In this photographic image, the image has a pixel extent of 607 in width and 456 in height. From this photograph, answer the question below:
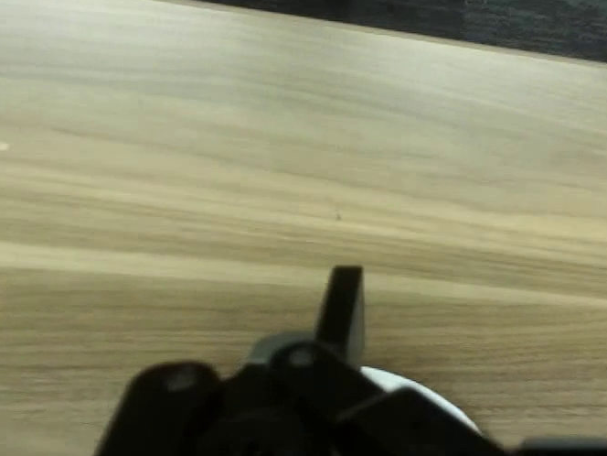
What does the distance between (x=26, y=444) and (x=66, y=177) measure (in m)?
0.131

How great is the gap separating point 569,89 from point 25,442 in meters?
0.318

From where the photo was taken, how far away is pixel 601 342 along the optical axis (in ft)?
1.161

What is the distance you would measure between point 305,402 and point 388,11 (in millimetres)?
1316

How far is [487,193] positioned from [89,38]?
0.660 feet

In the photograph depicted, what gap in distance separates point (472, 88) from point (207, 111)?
0.129 m

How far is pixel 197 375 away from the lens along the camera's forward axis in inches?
4.48

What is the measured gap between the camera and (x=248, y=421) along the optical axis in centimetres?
11.5

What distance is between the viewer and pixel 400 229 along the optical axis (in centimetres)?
33.8

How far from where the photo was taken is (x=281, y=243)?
33.8 cm

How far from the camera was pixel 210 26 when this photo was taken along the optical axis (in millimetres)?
317

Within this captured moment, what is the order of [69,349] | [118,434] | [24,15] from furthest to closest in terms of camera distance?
[69,349], [24,15], [118,434]

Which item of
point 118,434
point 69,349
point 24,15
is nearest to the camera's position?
point 118,434

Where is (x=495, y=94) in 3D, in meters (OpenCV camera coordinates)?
(0.096, -0.067, 0.326)

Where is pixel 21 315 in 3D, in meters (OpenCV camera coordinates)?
(-0.128, 0.040, 0.341)

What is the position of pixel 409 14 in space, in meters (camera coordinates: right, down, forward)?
(0.214, -0.432, 1.326)

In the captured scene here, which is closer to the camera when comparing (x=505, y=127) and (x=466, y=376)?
(x=505, y=127)

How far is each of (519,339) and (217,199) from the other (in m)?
0.174

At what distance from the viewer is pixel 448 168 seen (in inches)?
13.10

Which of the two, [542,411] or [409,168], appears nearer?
[409,168]

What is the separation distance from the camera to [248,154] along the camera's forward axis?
0.329 meters

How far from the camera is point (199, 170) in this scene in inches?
13.00

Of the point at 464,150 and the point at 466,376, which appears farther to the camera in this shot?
the point at 466,376
